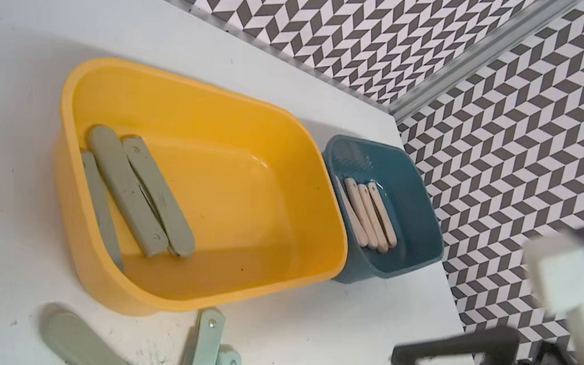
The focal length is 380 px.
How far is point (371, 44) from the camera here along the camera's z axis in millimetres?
662

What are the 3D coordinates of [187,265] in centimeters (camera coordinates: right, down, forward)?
(-9.0, 6.9, 31.9)

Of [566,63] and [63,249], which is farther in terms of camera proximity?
[566,63]

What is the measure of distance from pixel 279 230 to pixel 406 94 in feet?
1.716

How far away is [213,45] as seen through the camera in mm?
468

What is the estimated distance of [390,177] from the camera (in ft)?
2.031

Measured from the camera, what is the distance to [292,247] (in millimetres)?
420

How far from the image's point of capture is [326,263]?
1.254 ft

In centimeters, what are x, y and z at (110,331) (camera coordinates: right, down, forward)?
(-12.9, 9.9, 25.3)

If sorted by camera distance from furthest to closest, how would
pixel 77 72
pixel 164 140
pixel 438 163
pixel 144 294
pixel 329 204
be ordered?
pixel 438 163 > pixel 329 204 > pixel 164 140 > pixel 77 72 > pixel 144 294

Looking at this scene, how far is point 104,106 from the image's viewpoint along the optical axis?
0.295 metres

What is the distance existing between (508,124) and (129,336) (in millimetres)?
723

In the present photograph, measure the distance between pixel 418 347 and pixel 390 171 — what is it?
0.381m

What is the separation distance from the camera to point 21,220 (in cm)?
24.4

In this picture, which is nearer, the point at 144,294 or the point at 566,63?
the point at 144,294

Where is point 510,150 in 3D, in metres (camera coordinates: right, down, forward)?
(0.394, -0.048, 0.730)

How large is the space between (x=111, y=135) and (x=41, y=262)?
0.108 meters

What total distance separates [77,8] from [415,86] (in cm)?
63.5

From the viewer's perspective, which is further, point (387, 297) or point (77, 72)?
point (387, 297)

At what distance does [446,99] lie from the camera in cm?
81.1

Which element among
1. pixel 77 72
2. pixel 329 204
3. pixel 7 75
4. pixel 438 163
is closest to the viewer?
pixel 77 72

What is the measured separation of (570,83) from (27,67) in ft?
2.504

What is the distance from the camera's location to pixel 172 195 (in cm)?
32.3
